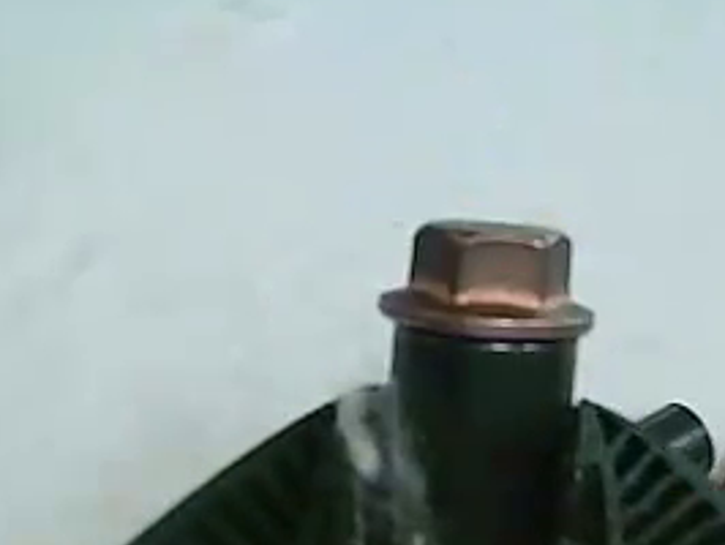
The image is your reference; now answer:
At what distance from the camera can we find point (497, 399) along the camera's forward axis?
0.12 m

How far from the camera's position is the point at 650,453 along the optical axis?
0.380ft

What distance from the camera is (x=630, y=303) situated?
321 mm

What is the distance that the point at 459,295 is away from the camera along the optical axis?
11.8 centimetres

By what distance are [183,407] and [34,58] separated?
0.17 metres

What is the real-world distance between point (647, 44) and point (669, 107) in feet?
0.14

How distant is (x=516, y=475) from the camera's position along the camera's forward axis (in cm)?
11.9

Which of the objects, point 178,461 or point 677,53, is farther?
point 677,53

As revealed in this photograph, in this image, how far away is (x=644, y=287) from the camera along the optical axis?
0.33 meters

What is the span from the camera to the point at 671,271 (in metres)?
0.33

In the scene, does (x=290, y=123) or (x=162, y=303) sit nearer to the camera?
(x=162, y=303)

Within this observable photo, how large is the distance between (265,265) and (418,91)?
10.5cm

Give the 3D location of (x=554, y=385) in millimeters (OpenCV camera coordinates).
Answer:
(19, 11, 120)

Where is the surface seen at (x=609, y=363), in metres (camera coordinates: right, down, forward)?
(0.061, 0.023, 0.302)

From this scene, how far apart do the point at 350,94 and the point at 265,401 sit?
143 mm

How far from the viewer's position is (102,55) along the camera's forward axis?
1.344 ft

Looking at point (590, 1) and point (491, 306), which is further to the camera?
point (590, 1)

